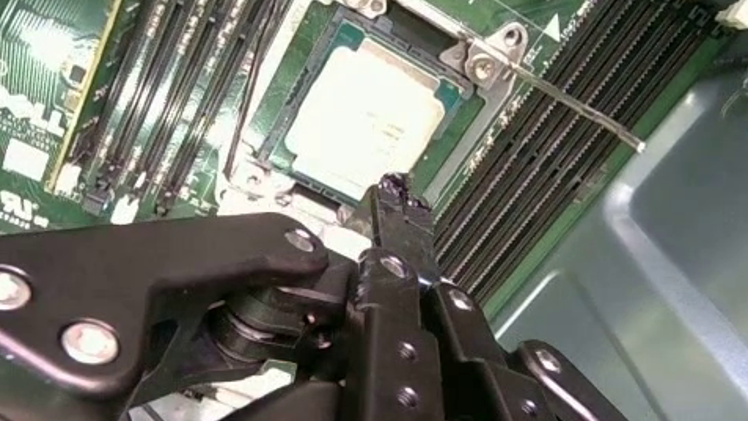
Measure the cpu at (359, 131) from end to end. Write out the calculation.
Physical size ≈ 4.9 cm
Edge pixels: (327, 186), (403, 59)
Apparent size = √((403 - 327)² + (186 - 59)²) = 148 px
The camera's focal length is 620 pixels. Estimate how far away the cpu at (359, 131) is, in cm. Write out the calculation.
Distance from the camera = focal length · physical size / apparent size = 620 · 4.9 / 148 = 20.5 cm
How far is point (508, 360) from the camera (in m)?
0.123
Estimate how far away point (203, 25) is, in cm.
19.0
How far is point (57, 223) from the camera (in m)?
0.227
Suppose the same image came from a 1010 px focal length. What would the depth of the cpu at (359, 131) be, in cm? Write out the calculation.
Distance from the camera = focal length · physical size / apparent size = 1010 · 4.9 / 148 = 33.4 cm
